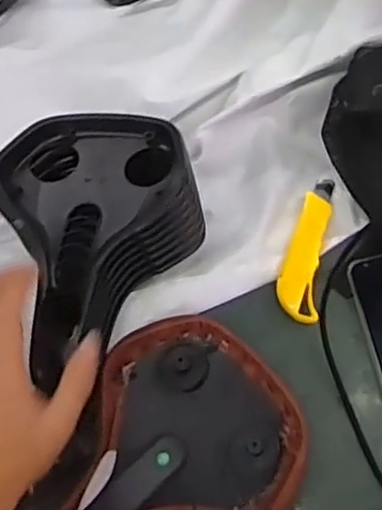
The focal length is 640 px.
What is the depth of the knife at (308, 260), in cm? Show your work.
Edge pixels: (319, 181), (300, 323)
Physical span across the line of sight ≈ 14.3 cm
Apparent span = sqrt((319 - 300)^2 + (323 - 181)^2) = 143 px
Depth = focal length * physical span / apparent span = 640 * 14.3 / 143 = 64.0 cm
